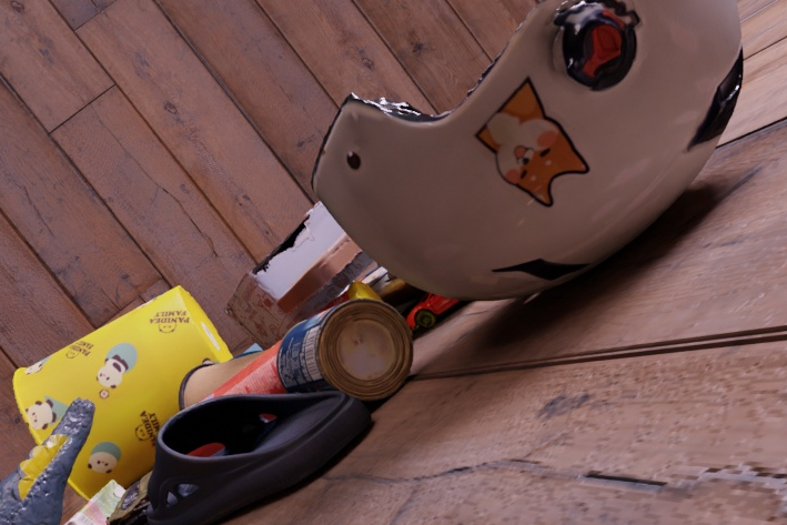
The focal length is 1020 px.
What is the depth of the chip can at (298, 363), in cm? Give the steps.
Edge pixels: (182, 386), (406, 375)
True size across the view ≈ 19.7 cm
Size in the image = √((406 - 182)² + (386 - 375)²) = 224 px
Distance from the camera = focal length · true size / size in the image = 1020 · 19.7 / 224 = 89.7 cm
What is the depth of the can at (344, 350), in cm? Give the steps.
Edge pixels: (277, 351), (413, 351)
True size across the view ≈ 10.3 cm
Size in the image = 413 - 277 = 136 px
Distance from the camera = focal length · true size / size in the image = 1020 · 10.3 / 136 = 77.2 cm
